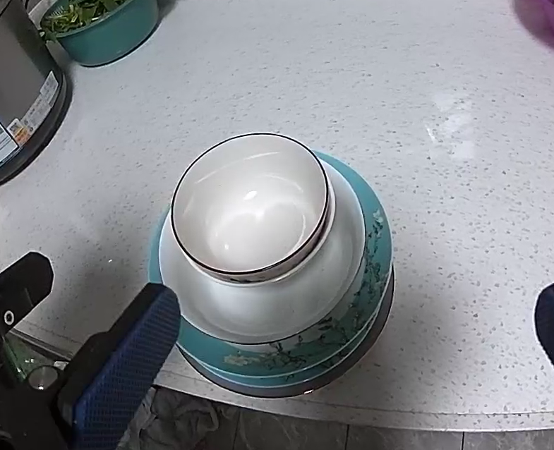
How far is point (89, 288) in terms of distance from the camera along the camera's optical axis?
16.95 inches

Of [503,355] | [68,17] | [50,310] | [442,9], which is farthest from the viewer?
[68,17]

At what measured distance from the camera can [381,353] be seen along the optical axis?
0.338m

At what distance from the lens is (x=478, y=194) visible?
0.379 m

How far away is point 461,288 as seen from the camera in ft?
1.128

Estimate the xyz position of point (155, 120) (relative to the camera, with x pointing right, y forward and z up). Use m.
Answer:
(-0.160, 0.536, 0.130)

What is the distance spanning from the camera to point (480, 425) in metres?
0.282

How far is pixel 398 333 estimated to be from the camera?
1.123 feet

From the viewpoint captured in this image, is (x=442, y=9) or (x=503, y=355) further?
(x=442, y=9)

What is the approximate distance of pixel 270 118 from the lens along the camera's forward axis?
19.30 inches

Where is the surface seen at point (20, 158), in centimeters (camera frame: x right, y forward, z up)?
(-36.8, 53.5, 7.8)

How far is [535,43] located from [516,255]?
307mm

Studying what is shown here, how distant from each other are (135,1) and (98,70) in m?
0.132

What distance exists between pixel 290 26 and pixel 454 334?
1.510 feet

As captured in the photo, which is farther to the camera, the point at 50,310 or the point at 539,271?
the point at 50,310

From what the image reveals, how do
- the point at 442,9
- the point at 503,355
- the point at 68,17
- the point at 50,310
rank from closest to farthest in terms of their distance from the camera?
the point at 503,355, the point at 50,310, the point at 442,9, the point at 68,17

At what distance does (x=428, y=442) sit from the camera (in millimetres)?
969

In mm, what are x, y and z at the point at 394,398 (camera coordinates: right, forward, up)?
(86, 314, -140)

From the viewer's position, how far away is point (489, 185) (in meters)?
0.380

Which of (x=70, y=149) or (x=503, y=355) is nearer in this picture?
(x=503, y=355)

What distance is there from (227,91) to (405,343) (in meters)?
0.370

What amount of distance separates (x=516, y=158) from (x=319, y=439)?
92.3 centimetres

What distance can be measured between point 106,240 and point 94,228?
0.092 ft
